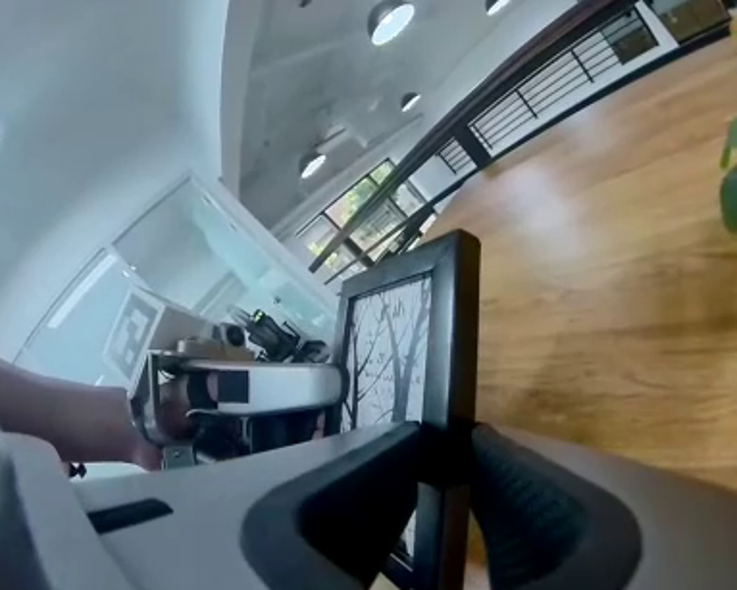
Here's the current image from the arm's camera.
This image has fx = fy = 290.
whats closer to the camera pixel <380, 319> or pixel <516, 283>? Pixel <380, 319>
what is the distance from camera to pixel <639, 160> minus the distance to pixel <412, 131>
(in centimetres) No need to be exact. -564 cm
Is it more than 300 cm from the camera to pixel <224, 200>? No
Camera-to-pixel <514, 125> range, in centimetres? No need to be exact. 489 cm
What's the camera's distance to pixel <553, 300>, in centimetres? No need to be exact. 21 cm
